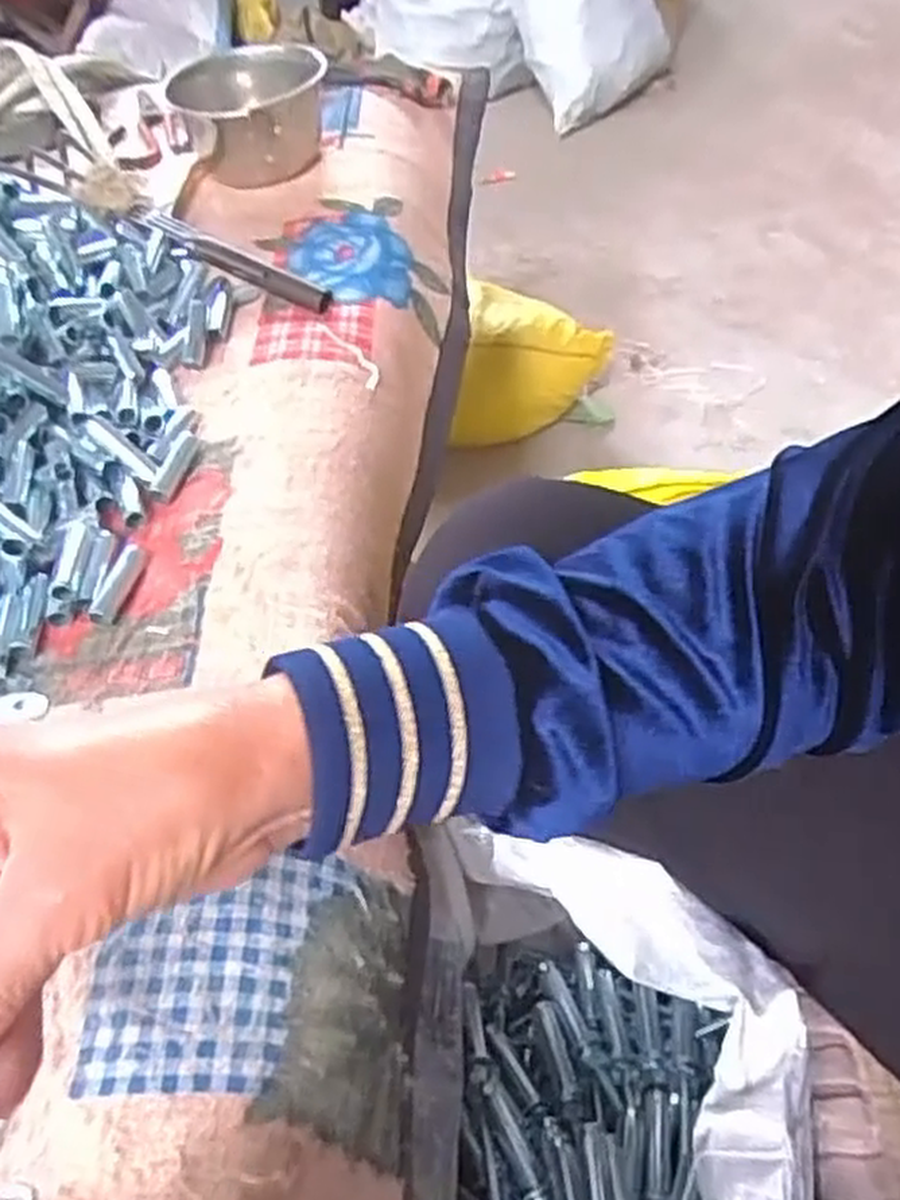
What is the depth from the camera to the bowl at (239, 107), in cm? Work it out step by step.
Opposite edges: (165, 97), (322, 97)
Actual size across the view: about 11.9 cm
Size in the image = 322 - 165 = 157 px
Focal length: about 960 px
Depth = focal length * actual size / size in the image = 960 * 11.9 / 157 = 72.8 cm
